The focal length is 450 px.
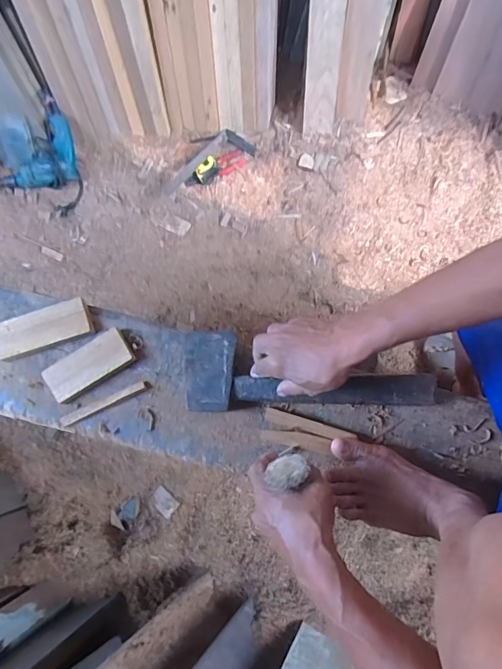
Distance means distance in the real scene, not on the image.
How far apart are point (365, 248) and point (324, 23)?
54.4cm

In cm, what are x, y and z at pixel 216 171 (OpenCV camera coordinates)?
(-9.1, -46.6, 137.8)

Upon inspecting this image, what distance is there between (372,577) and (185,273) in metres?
0.940

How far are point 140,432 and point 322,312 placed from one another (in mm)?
734

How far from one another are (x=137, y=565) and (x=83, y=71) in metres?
1.265

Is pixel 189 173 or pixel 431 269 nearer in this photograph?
pixel 431 269

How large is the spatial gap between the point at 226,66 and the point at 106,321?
2.997ft

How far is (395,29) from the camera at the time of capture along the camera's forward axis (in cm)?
138.2

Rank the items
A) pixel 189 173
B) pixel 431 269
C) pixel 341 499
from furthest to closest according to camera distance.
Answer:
pixel 189 173 > pixel 431 269 > pixel 341 499

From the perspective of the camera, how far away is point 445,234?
1.252m

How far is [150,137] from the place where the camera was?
4.799ft

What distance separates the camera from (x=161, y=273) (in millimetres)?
1346

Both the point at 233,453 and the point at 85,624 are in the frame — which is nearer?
the point at 233,453

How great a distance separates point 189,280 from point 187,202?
0.237 meters

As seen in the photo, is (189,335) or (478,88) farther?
(478,88)

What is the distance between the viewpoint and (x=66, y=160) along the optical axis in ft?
4.502

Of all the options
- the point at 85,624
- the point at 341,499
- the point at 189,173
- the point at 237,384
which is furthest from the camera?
the point at 189,173

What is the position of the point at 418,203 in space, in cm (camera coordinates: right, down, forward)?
(49.0, -37.4, 129.4)

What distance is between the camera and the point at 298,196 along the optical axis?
1.350 meters

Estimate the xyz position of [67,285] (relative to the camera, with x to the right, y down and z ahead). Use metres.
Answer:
(-0.502, -0.127, 1.324)

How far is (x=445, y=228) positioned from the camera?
4.124 feet

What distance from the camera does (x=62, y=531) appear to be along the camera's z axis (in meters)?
1.050

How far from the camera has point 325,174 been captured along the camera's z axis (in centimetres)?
135.7
